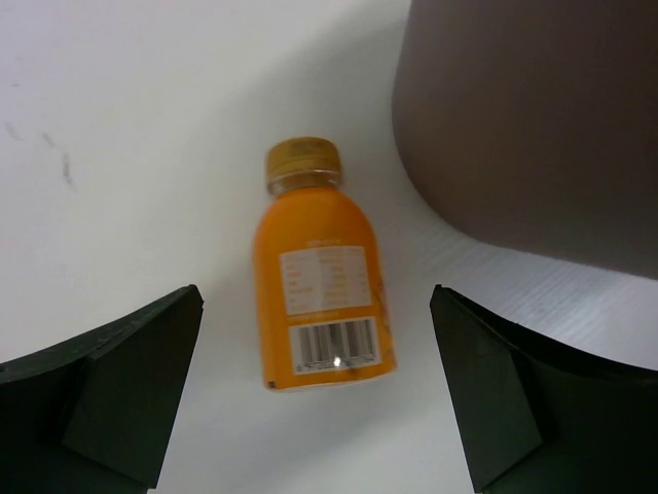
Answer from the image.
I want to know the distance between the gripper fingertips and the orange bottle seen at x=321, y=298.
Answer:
0.019 metres.
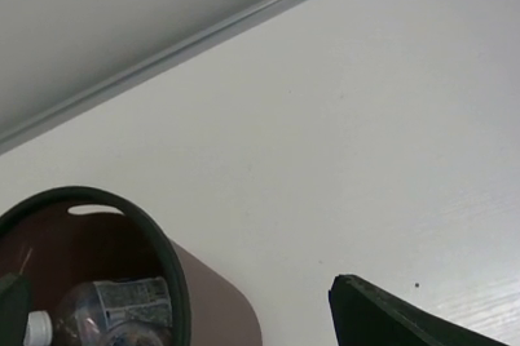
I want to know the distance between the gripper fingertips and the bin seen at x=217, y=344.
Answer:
0.238 metres.
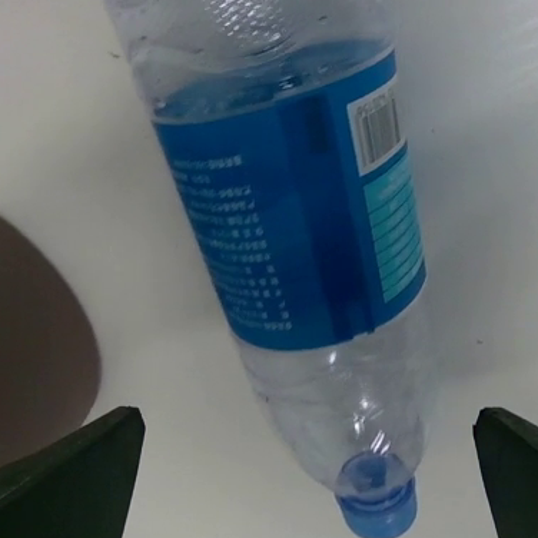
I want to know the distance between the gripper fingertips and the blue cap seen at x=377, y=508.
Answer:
0.083 metres.
